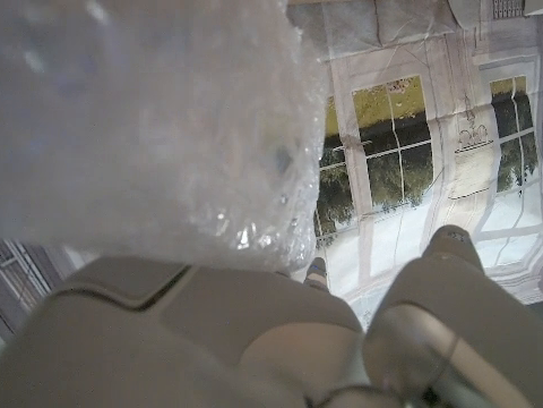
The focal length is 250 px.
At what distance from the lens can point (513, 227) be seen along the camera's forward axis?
61.9 cm

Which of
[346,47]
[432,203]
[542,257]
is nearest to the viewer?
[346,47]

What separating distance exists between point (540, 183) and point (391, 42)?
536mm

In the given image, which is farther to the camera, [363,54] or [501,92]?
[501,92]

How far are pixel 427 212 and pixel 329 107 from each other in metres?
0.320

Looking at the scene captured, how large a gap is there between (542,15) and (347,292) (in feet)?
2.566

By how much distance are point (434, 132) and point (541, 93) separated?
0.414 meters

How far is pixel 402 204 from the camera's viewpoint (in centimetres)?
52.5

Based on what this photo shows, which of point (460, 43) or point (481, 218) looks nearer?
point (460, 43)

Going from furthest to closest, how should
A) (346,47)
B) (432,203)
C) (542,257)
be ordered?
(542,257) → (432,203) → (346,47)

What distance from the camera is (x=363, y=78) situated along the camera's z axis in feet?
1.607

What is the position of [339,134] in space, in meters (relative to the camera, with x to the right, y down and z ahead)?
(0.138, -0.128, 0.499)

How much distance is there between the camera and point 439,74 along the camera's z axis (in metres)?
0.507

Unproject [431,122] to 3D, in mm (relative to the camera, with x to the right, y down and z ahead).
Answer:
(333, -155, 505)

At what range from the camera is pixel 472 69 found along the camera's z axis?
0.530 meters

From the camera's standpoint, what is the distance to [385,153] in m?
0.498

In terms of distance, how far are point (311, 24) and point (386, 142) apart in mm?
247

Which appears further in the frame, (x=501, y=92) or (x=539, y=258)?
(x=539, y=258)

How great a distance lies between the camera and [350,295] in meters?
0.583

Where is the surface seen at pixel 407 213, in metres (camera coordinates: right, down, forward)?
(0.305, 0.020, 0.539)

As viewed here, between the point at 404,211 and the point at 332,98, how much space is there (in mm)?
272

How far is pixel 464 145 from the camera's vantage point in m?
0.521

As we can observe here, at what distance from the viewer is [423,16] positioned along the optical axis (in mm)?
498
